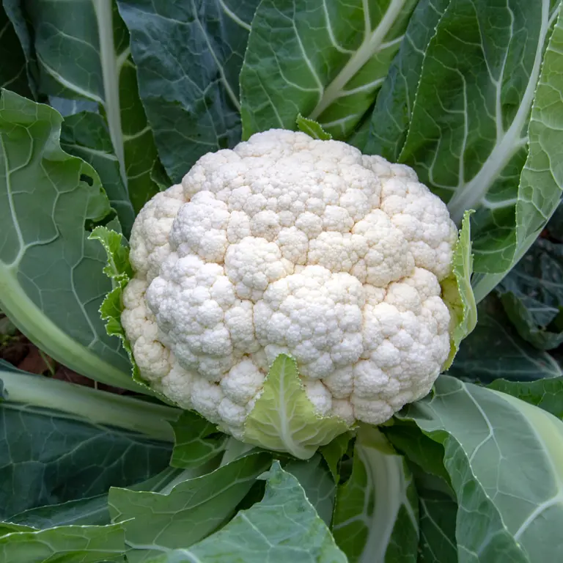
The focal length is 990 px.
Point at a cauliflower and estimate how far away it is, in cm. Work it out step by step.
Location: (291, 279)
Edges: (127, 288), (449, 273)
Size in pixels = √((449 − 127)² + (288 − 273)²) = 322 px
True size ≈ 17.2 cm
Depth = focal length × true size ÷ size in pixels = 990 × 17.2 ÷ 322 = 52.9 cm
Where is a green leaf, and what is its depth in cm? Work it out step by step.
Location: (115, 294)
Edges: (106, 228), (144, 392)
Size in pixels = √((144 − 106)² + (392 − 228)²) = 168 px
True size ≈ 9.3 cm
Depth = focal length × true size ÷ size in pixels = 990 × 9.3 ÷ 168 = 54.8 cm
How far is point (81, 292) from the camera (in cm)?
57.4
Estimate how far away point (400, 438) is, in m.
0.570
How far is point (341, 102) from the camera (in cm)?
60.2
